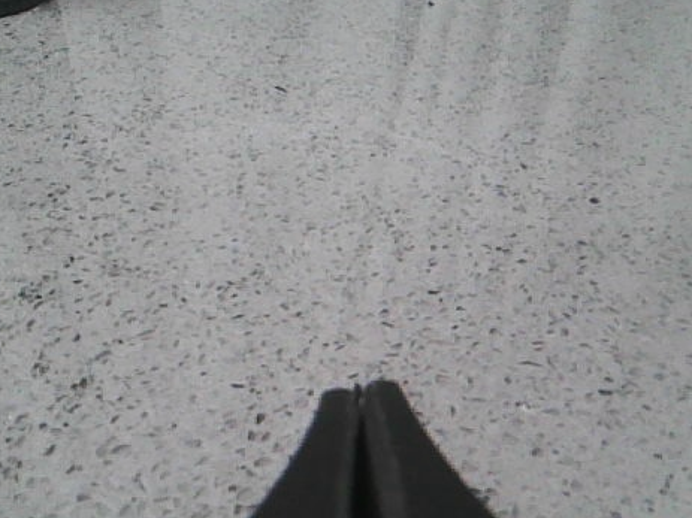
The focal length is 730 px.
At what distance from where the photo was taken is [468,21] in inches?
13.85

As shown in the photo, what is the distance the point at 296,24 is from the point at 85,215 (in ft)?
0.54

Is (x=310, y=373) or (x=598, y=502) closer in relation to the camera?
(x=598, y=502)

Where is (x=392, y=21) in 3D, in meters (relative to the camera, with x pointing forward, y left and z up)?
(0.348, -0.022, 0.114)

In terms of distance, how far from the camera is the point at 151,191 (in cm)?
22.9

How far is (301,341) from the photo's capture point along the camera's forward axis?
182 millimetres

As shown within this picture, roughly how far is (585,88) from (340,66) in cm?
10.2

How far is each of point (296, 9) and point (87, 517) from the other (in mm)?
272

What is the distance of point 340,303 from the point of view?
0.633 ft

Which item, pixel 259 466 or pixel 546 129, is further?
pixel 546 129

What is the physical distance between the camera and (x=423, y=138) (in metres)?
0.26

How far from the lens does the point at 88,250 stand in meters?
0.21

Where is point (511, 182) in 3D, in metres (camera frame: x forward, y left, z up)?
(0.242, -0.055, 0.025)

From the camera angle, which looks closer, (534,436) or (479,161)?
(534,436)

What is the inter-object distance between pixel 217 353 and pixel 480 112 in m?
0.15

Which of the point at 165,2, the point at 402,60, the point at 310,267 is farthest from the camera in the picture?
the point at 165,2

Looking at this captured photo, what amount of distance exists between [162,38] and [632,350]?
0.779 feet

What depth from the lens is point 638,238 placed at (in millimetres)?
220

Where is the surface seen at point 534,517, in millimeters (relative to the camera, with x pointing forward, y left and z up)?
(147, -37, -51)

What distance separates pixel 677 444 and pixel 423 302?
6.8cm

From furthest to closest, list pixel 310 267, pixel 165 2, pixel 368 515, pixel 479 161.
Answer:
pixel 165 2 → pixel 479 161 → pixel 310 267 → pixel 368 515

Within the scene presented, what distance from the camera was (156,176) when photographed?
236mm

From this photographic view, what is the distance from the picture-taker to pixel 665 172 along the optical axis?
25.1 cm
